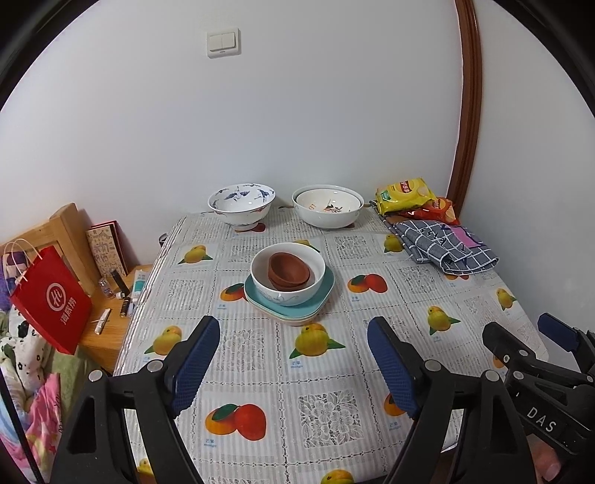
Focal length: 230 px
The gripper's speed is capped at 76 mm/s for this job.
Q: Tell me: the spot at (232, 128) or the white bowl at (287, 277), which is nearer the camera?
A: the white bowl at (287, 277)
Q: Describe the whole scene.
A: A table covered in a fruit-and-newsprint pattern stands against a plain pale wall, with bowls, stacked plates, snack bags and a dark checked cloth on it. To the left are a wooden bedside surface with small items, a red bag and part of a bed with colorful bedding. Black gripper arms with blue pads reach in from the bottom of the view.
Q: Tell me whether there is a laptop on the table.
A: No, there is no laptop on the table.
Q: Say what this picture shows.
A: It shows a table with a fruit-patterned cover holding bowls, plates, snack bags and a checked cloth, with black gripper arms in the foreground.
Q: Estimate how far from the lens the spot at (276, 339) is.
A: 35.1 cm
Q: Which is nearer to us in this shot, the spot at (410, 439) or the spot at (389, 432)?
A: the spot at (410, 439)
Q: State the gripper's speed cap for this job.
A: The gripper's speed is capped at 76 mm/s.
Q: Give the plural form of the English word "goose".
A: The plural of "goose" is "geese".
